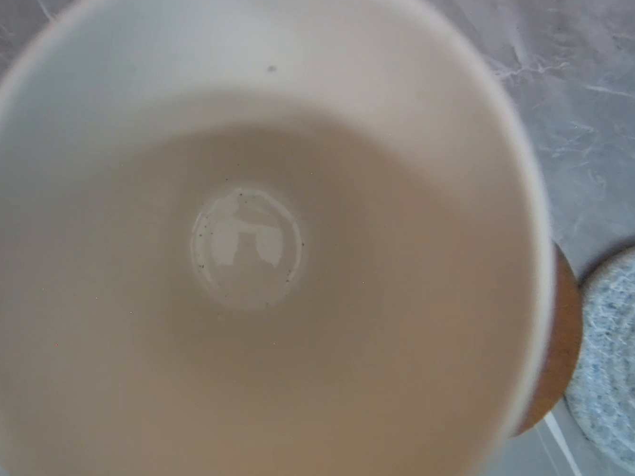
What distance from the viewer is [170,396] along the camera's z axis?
7.0 centimetres

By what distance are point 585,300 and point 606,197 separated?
0.052 metres

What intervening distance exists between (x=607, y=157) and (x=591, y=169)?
0.034ft

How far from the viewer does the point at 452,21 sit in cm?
18.0

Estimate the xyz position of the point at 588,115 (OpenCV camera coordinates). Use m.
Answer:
(0.135, -0.059, 0.195)

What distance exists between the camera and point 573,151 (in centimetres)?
19.3

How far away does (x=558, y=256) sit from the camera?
182 mm

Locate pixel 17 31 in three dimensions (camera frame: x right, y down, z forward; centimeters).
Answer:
(-14.8, -9.6, 13.0)

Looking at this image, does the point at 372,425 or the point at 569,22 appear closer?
the point at 372,425

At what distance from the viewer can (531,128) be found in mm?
189

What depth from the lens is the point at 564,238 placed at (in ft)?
0.628

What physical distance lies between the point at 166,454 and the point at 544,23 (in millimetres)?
242

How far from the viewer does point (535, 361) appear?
0.164 feet

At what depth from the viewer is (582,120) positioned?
19.5 centimetres

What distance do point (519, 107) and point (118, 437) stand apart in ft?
0.703

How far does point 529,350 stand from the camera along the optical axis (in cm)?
5.0

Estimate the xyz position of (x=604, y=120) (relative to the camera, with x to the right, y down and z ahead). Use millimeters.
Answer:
(143, -57, 197)

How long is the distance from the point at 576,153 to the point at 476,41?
74 millimetres

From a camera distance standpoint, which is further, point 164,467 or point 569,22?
point 569,22

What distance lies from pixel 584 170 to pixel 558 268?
53 millimetres

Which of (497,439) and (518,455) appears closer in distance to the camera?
(497,439)
